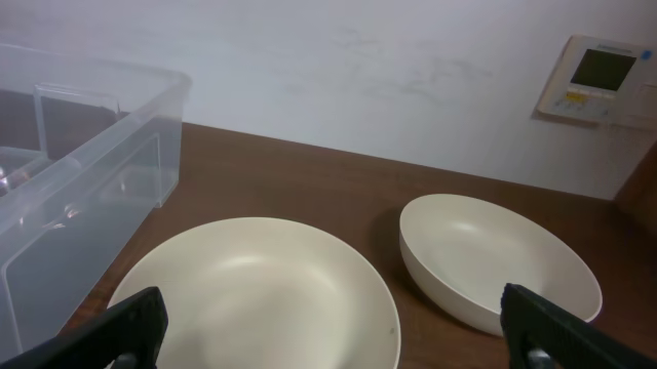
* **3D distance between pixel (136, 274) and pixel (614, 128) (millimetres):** 733
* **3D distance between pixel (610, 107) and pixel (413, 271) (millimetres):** 490
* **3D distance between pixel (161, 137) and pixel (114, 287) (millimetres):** 146
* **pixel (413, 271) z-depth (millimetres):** 329
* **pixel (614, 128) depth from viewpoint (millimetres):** 568
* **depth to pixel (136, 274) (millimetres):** 246
